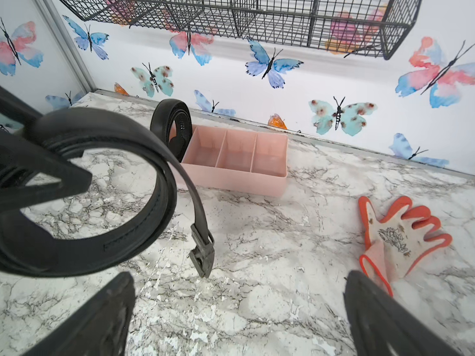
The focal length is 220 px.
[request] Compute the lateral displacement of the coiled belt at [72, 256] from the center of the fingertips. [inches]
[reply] 5 left
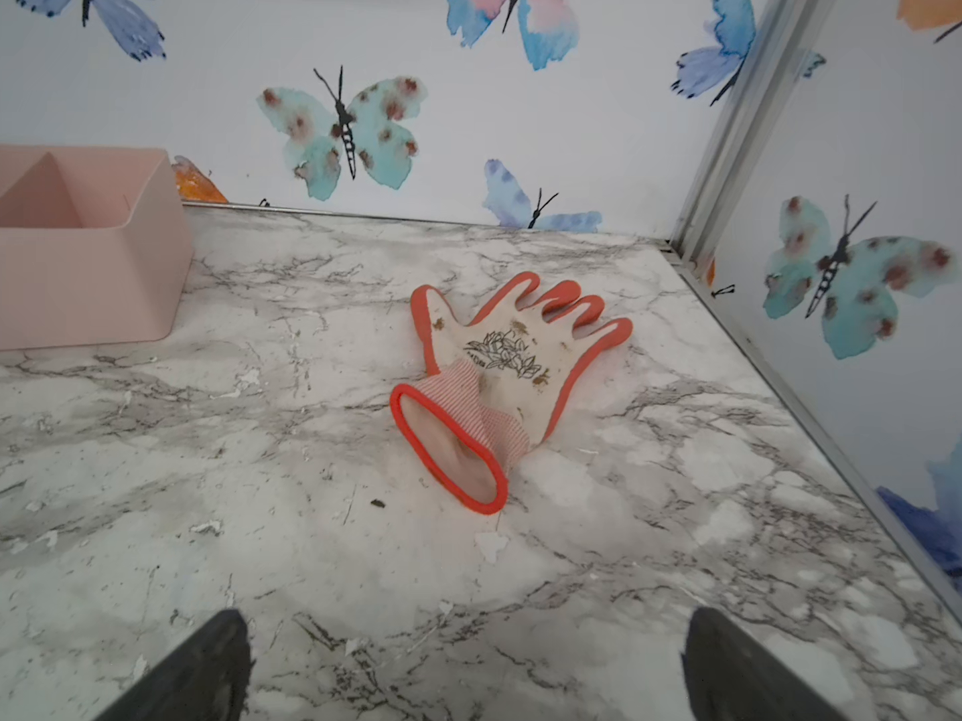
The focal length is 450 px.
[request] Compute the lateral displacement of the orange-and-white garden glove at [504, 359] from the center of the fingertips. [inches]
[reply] 1 right
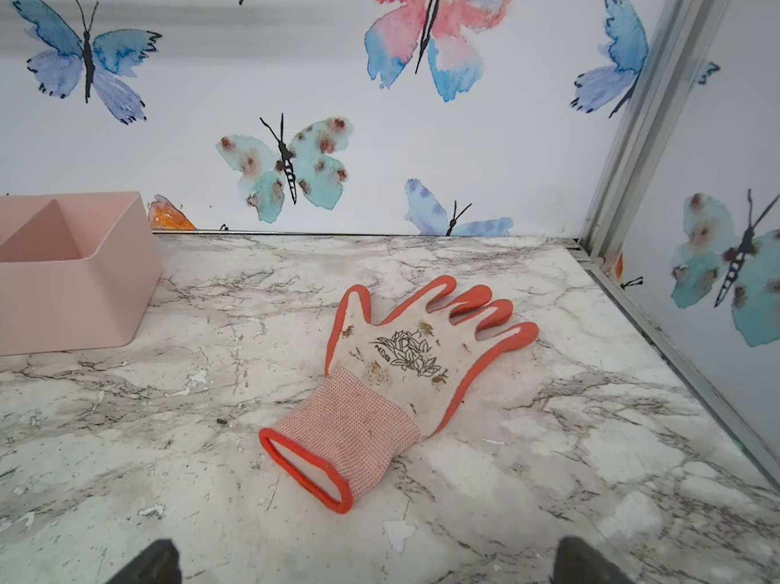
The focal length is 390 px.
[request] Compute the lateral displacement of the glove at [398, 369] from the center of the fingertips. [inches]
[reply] 1 right
